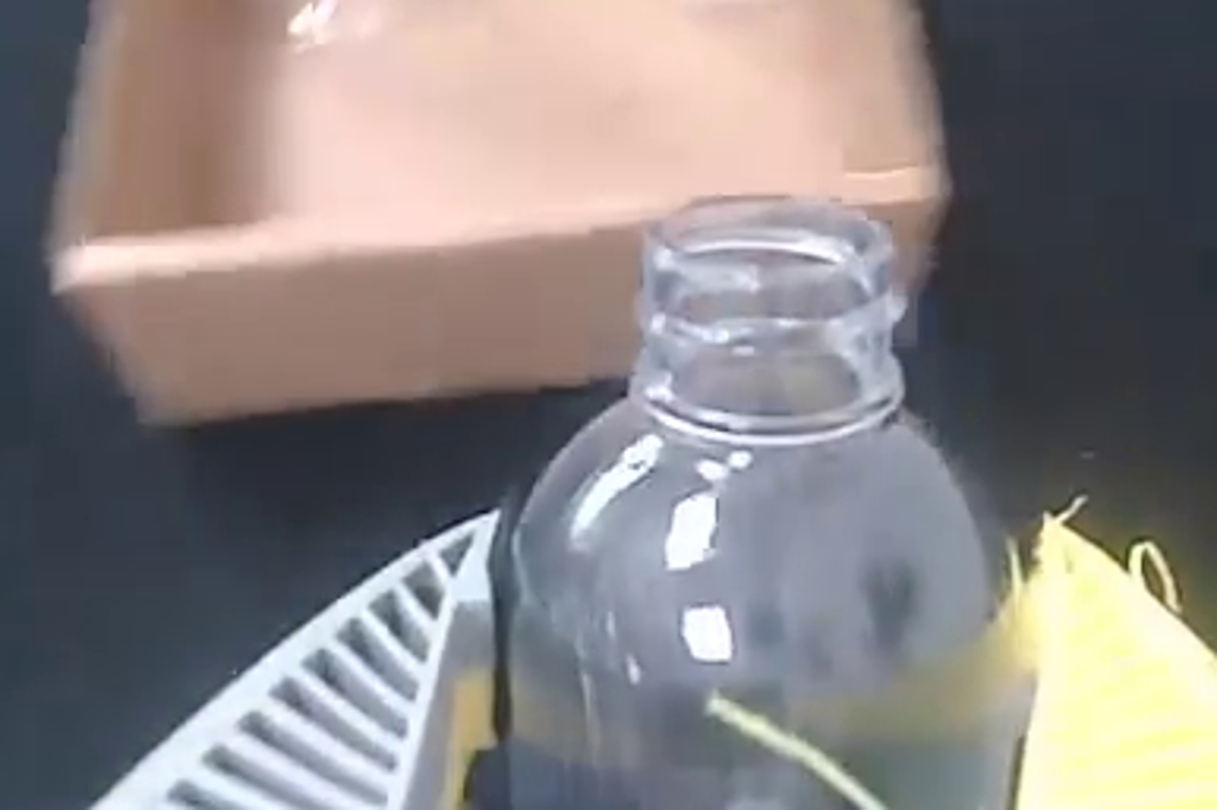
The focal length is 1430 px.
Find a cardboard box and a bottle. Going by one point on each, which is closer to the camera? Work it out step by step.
Cardboard box: pixel (414, 282), depth ≈ 27.6 cm
Bottle: pixel (751, 537), depth ≈ 11.0 cm
Comparison: 11.0 < 27.6
Closer to the camera: bottle
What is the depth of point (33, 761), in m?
0.26
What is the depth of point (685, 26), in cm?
36.9
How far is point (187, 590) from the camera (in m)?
0.28
